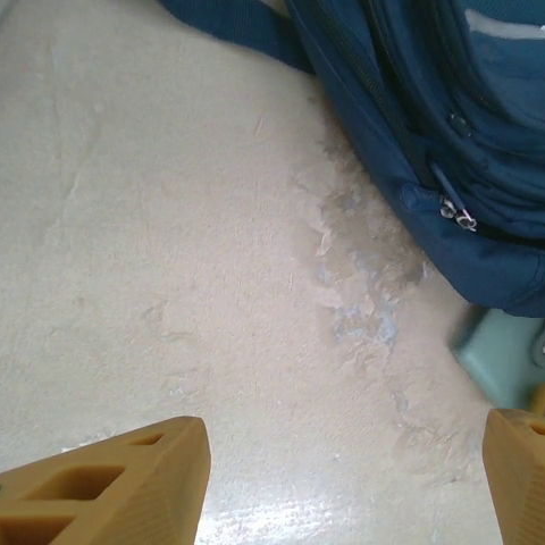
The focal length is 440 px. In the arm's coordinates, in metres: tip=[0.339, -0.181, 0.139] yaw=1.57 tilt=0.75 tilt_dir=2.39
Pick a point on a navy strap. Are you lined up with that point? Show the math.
Navy strap: at (248, 23)
Going straight down, the gripper lands at: (192, 360)
Offset right in the picture ~ 0.019 m
Offset up in the picture ~ 0.160 m
Picture right, in the arm's axes = (cos(yaw), sin(yaw)) = (cos(1.57), sin(1.57)) = (0.001, 1.000)
Picture up, in the arm's axes = (-sin(yaw), cos(yaw)) = (-1.000, 0.001)
Move = offset right * picture right + offset up * picture up = 0.019 * (0.001, 1.000) + 0.160 * (-1.000, 0.001) = (-0.160, 0.019) m
Target = tip + move = (0.339, -0.181) + (-0.160, 0.019) = (0.179, -0.162) m
Distance to move = sqrt((-0.160)**2 + 0.019**2) = 0.161 m
Lined up (within 0.02 m)? 0.161 >= 0.02, so no
